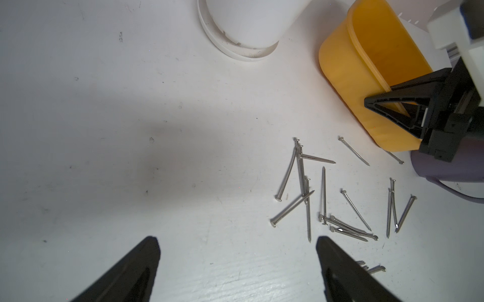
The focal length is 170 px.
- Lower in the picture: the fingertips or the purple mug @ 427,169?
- The fingertips.
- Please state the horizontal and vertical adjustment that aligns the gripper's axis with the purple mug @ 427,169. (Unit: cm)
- 35.6 centimetres right, then 9.0 centimetres down.
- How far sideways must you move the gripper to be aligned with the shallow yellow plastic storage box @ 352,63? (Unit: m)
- 0.159 metres right.
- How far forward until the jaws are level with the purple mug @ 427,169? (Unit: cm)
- Approx. 20.6 centimetres.
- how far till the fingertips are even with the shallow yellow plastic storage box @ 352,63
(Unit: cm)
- Approx. 20.2 centimetres.
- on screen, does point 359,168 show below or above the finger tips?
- Above.
